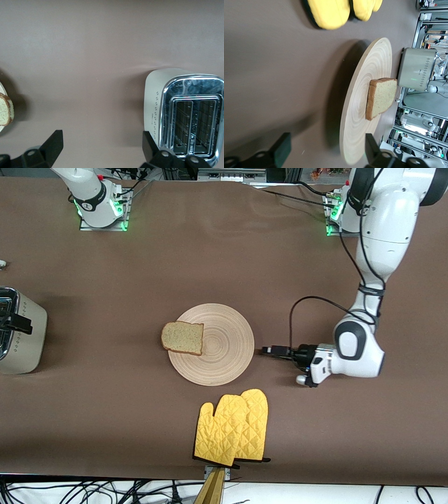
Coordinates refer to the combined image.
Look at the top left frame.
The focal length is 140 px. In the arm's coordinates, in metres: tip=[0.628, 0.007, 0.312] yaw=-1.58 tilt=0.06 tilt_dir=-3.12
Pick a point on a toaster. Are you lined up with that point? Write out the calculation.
Toaster: pixel (185, 112)
Spot straight below the gripper: (108, 86)
Offset right in the image ≈ 0.186 m
Offset up in the image ≈ -0.036 m
Image right, in the arm's axes = (cos(yaw), sin(yaw)) = (cos(-1.58), sin(-1.58)) = (-0.009, -1.000)
Image up, in the arm's axes = (-sin(yaw), cos(yaw)) = (1.000, -0.009)
Move = offset right × image right + offset up × image up = 0.186 × (-0.009, -1.000) + (-0.036) × (1.000, -0.009) = (-0.038, -0.186) m
New position = tip + move = (0.628, 0.007) + (-0.038, -0.186) = (0.590, -0.179) m
Distance to move = √((-0.038)² + (-0.186)²) = 0.190 m
Lined up (within 0.02 m)? 0.190 ≥ 0.02, so no
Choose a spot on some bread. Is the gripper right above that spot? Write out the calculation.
Bread: pixel (5, 109)
Spot straight below the gripper: (108, 86)
Offset right in the image ≈ -0.320 m
Offset up in the image ≈ -0.058 m
Image right, in the arm's axes = (cos(yaw), sin(yaw)) = (cos(-1.58), sin(-1.58)) = (-0.009, -1.000)
Image up, in the arm's axes = (-sin(yaw), cos(yaw)) = (1.000, -0.009)
Move = offset right × image right + offset up × image up = -0.320 × (-0.009, -1.000) + (-0.058) × (1.000, -0.009) = (-0.055, 0.321) m
New position = tip + move = (0.628, 0.007) + (-0.055, 0.321) = (0.573, 0.328) m
Distance to move = √((-0.055)² + 0.321²) = 0.326 m
Lined up (within 0.02 m)? 0.326 ≥ 0.02, so no
